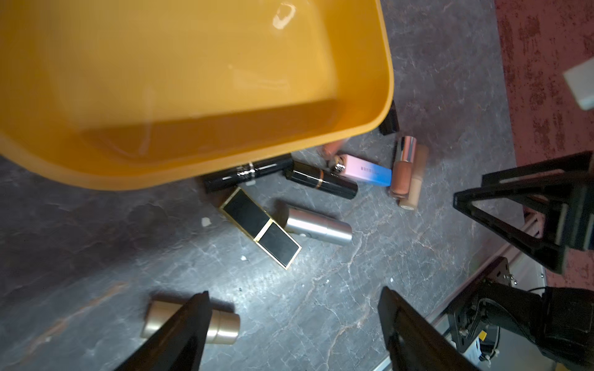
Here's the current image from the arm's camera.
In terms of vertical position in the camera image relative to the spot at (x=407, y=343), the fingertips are further up.
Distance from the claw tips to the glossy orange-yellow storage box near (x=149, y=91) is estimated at 164 millimeters.
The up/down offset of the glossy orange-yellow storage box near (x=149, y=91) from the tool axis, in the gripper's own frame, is 76 millimeters up.
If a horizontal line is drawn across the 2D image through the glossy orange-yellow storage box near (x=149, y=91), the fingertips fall below it.
